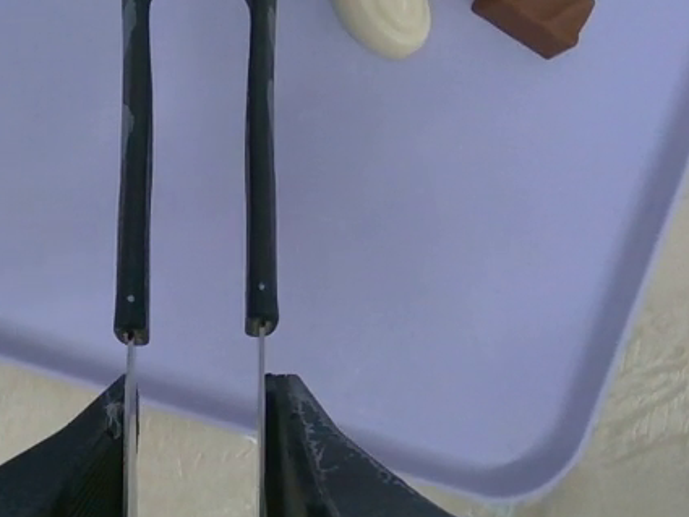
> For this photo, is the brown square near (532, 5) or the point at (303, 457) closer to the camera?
the point at (303, 457)
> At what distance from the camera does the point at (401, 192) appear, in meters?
0.248 m
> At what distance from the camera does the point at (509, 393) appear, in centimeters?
27.1 cm
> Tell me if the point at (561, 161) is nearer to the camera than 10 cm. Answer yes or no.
no
